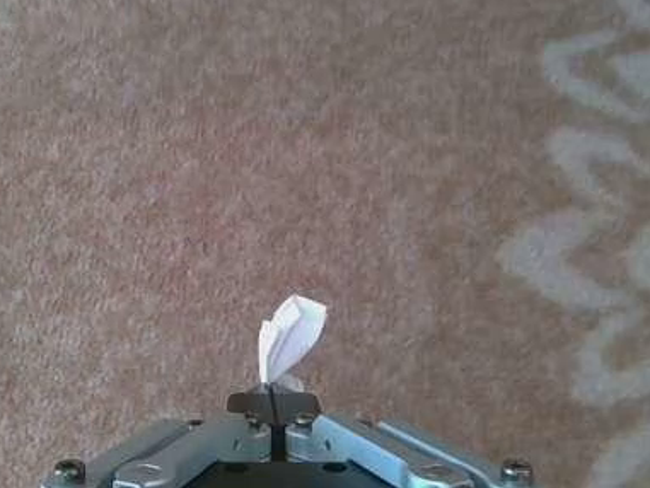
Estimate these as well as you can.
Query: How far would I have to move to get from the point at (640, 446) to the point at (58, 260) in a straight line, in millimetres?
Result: approx. 226 mm
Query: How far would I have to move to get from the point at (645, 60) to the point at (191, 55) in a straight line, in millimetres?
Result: approx. 193 mm
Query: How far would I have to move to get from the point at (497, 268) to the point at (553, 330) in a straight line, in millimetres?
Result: approx. 29 mm
